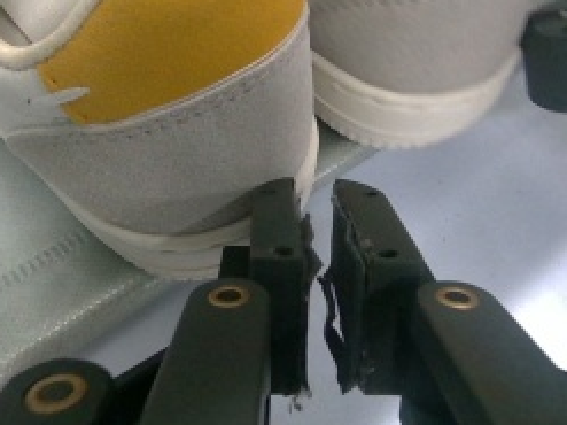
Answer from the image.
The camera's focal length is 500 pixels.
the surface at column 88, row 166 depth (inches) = 4
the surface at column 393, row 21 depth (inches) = 5
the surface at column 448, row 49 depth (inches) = 5
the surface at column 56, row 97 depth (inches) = 4
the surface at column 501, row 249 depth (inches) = 6
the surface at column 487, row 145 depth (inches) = 7
